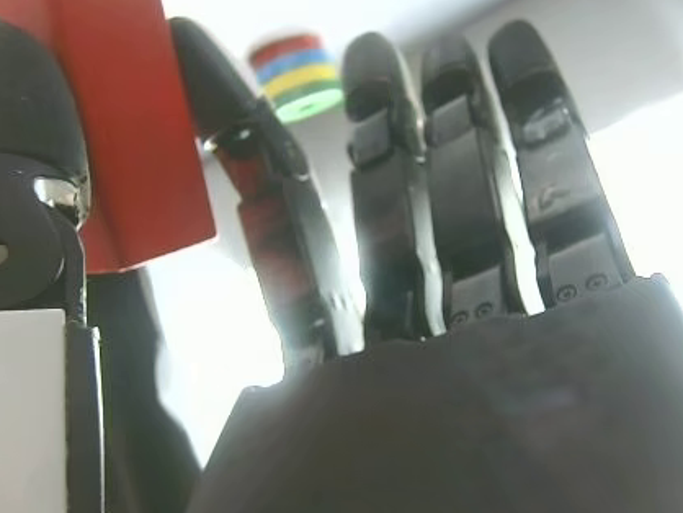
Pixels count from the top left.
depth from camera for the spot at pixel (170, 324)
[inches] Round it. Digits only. 23
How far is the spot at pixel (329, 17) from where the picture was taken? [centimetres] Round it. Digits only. 28
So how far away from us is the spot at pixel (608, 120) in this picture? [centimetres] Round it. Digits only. 35
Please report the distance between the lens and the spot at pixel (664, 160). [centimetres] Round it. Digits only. 34
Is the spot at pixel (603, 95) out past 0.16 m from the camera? Yes.
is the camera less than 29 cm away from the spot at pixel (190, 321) No.
